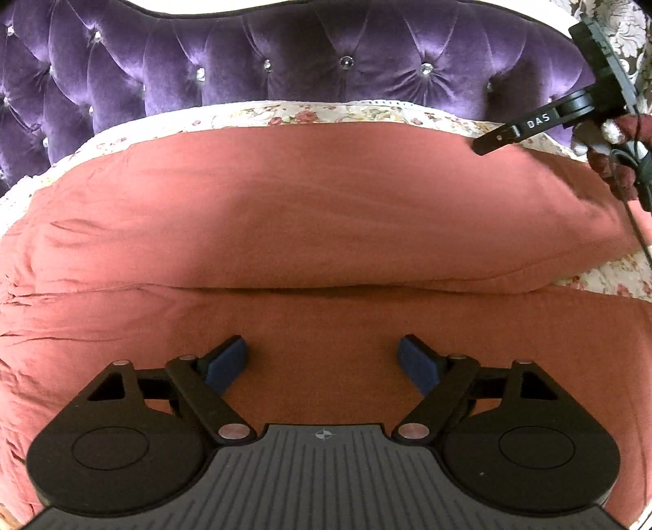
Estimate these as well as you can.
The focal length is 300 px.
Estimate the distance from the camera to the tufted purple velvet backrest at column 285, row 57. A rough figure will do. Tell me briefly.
Somewhere near 31cm.
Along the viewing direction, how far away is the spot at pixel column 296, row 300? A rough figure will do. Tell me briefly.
I'd estimate 17cm.
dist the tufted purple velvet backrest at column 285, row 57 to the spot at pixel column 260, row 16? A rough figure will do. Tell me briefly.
~7cm
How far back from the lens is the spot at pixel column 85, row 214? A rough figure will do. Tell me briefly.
About 22cm.
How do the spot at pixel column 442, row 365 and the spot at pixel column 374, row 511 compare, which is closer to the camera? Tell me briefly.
I'd say the spot at pixel column 374, row 511.
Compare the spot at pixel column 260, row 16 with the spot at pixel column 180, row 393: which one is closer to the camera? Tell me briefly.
I'd say the spot at pixel column 180, row 393.
